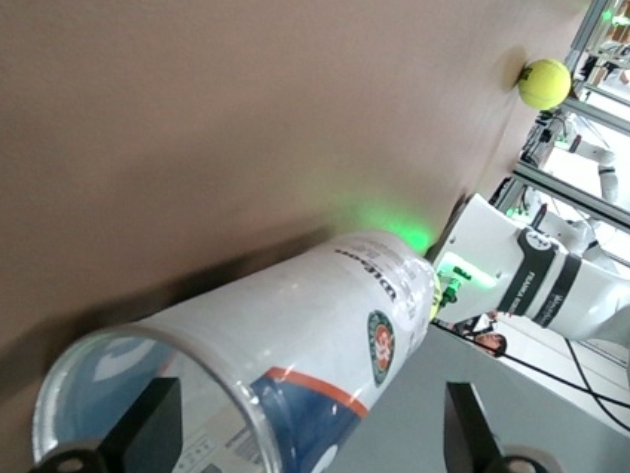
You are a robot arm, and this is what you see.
Q1. closest to cam between pixel (49,249) and pixel (376,66)?
A1. Pixel (49,249)

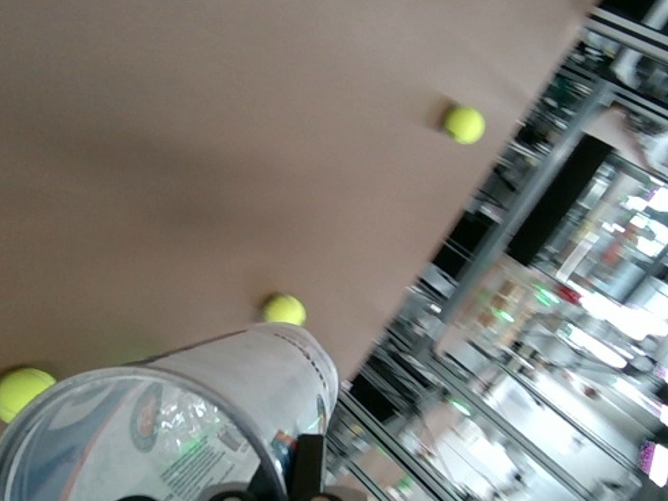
Q2. closest to cam between pixel (181,432) and pixel (422,3)?
A2. Pixel (181,432)

